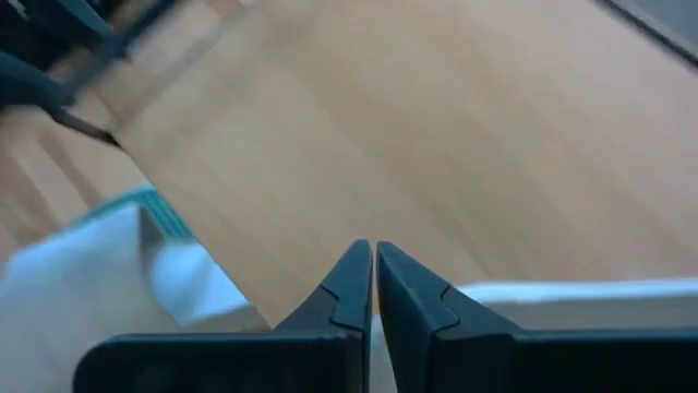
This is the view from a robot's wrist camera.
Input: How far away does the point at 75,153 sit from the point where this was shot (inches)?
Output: The point at 75,153 sits about 13.5in away.
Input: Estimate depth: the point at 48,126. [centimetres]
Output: That's 34.8cm.
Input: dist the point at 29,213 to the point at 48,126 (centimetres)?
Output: Around 8.7cm.
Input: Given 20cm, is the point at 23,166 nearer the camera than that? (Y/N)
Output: N
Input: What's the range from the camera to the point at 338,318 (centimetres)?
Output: That's 6.2cm.
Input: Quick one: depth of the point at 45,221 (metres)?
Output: 0.334m from the camera.
